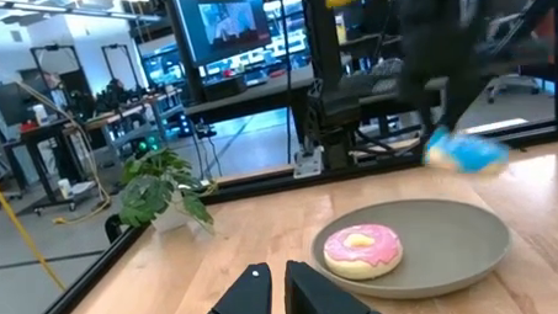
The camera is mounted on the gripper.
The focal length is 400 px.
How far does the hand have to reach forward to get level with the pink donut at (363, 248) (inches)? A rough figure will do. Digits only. 11
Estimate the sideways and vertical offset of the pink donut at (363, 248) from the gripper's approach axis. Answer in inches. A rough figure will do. 5 to the right / 5 down
